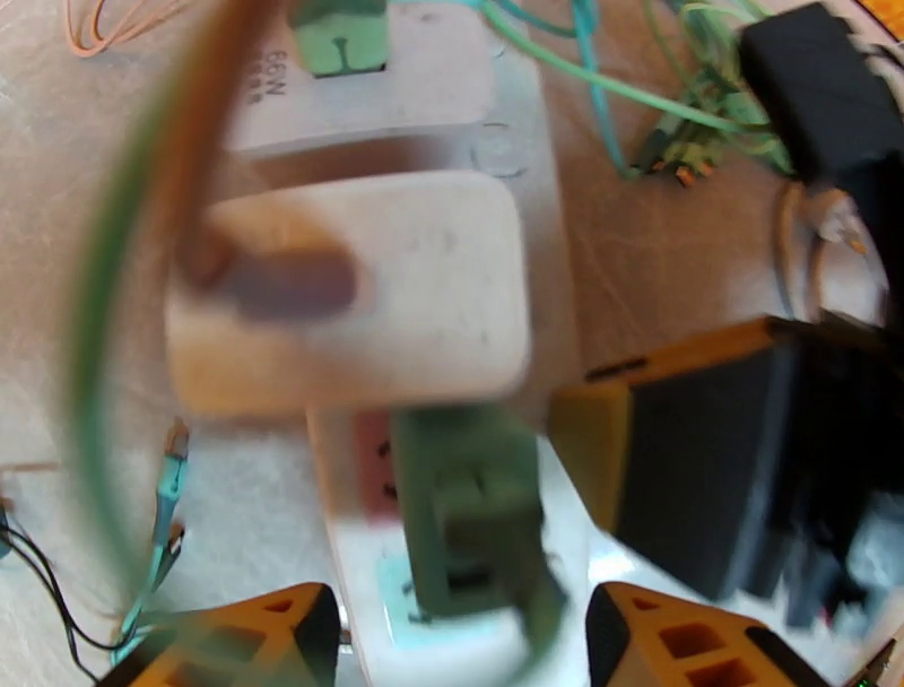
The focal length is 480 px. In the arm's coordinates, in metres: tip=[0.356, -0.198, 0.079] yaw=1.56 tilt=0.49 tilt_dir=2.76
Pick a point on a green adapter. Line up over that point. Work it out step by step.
Green adapter: at (340, 34)
Where the gripper would land: (466, 596)
Gap right in the image ≈ -0.026 m
Gap up in the image ≈ 0.099 m
Image right, in the arm's axes = (cos(yaw), sin(yaw)) = (cos(1.56), sin(1.56)) = (0.011, 1.000)
Image up, in the arm's axes = (-sin(yaw), cos(yaw)) = (-1.000, 0.011)
Move = gap right × image right + gap up × image up = -0.026 × (0.011, 1.000) + 0.099 × (-1.000, 0.011) = (-0.099, -0.025) m
Goal = tip + move = (0.356, -0.198) + (-0.099, -0.025) = (0.257, -0.223) m
Distance to move = √((-0.099)² + (-0.025)²) = 0.102 m
Already lined up (within 0.02 m)? 0.102 ≥ 0.02, so no
